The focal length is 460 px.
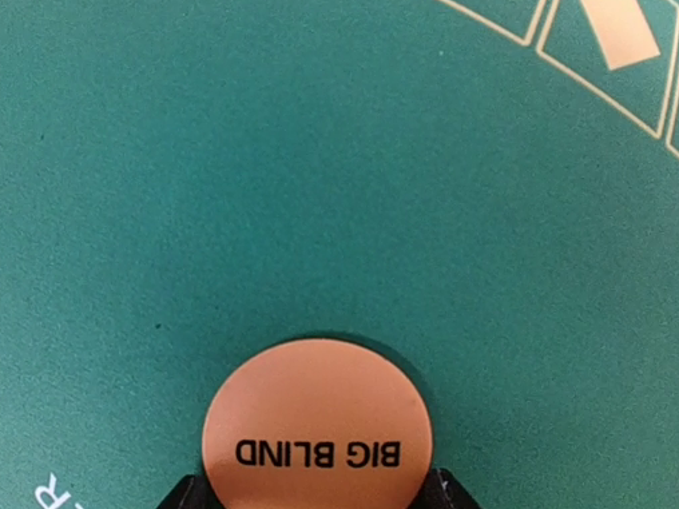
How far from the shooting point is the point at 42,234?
0.092 metres

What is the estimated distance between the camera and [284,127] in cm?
9.7

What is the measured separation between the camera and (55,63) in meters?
0.094

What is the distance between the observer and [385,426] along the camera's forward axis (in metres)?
0.089

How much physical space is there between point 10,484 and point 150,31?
121mm

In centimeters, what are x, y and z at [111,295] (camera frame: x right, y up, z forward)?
(-5.0, -0.9, 9.2)

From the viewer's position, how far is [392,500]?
0.088 m

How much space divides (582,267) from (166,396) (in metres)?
0.100

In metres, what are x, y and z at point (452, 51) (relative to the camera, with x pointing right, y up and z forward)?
(0.027, 0.048, 0.101)

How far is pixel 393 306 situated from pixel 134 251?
5.7 cm

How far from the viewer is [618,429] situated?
0.099m

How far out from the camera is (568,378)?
9.8 cm

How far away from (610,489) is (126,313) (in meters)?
0.129

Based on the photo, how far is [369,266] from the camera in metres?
0.096
